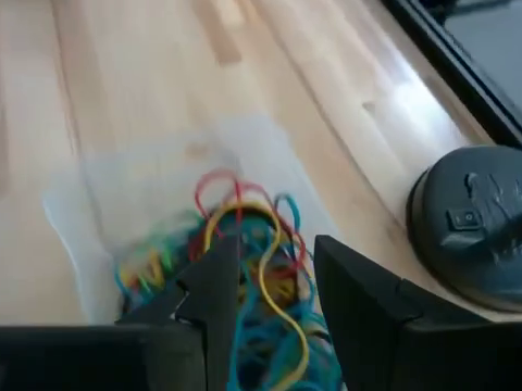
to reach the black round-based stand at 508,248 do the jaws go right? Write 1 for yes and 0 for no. 1
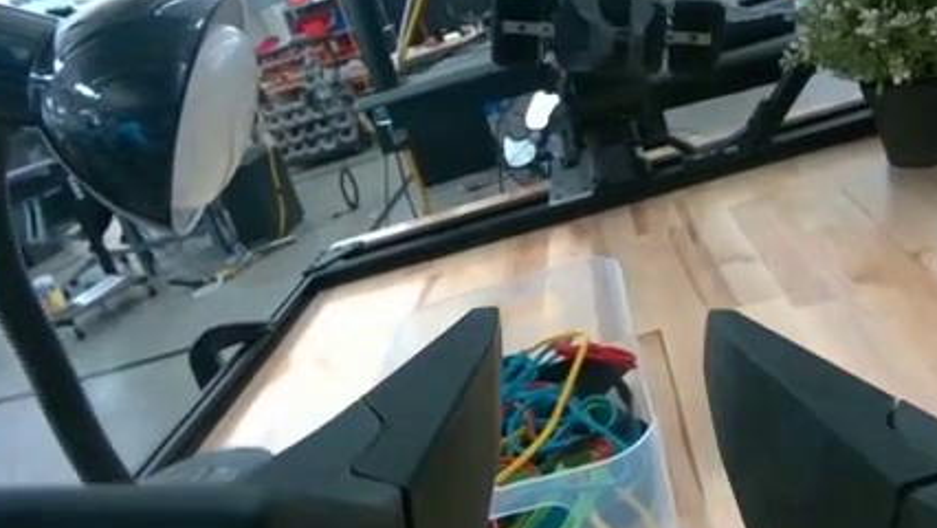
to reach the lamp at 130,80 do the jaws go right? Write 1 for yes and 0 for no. 0
